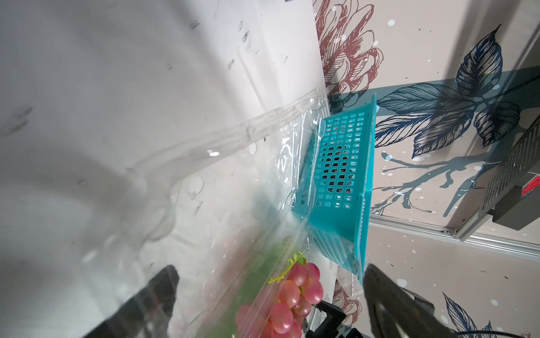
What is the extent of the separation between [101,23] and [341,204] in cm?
26.7

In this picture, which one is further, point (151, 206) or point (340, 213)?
point (340, 213)

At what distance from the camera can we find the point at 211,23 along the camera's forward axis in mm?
145

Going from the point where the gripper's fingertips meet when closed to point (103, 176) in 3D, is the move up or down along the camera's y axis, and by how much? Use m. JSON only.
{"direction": "up", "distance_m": 0.045}

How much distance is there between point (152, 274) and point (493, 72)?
1.939ft

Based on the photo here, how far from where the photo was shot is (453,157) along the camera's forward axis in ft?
1.719

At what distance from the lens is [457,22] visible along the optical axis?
0.317m

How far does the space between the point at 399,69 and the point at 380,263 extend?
722 millimetres

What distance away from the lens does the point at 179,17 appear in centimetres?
12.3

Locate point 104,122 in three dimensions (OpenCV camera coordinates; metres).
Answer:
(-0.082, -0.020, 0.094)

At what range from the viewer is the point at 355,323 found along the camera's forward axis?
28.33 inches

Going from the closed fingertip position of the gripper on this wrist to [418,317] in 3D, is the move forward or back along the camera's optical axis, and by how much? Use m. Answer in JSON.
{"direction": "back", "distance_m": 0.032}

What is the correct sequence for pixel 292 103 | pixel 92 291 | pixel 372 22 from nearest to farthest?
pixel 92 291 < pixel 292 103 < pixel 372 22

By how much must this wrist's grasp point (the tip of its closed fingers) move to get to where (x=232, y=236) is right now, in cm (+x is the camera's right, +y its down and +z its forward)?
(-3.6, 1.5, 9.2)

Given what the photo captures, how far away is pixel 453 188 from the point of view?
0.605 meters

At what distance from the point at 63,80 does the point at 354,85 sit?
19.73 inches

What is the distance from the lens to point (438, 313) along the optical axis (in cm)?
64.5

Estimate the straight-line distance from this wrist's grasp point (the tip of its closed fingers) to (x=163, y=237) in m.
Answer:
0.076

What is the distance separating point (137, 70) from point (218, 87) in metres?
0.062

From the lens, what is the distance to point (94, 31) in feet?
0.290

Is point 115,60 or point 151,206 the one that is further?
point 151,206

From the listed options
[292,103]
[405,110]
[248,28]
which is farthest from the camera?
[405,110]

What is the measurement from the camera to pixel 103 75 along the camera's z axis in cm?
9.2

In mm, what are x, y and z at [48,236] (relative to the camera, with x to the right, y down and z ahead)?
(-94, 29, 81)

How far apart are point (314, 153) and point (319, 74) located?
160mm

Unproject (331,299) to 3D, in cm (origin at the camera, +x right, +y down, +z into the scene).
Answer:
(23.5, 47.4, 71.4)

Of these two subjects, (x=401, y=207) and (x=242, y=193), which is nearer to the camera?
(x=242, y=193)
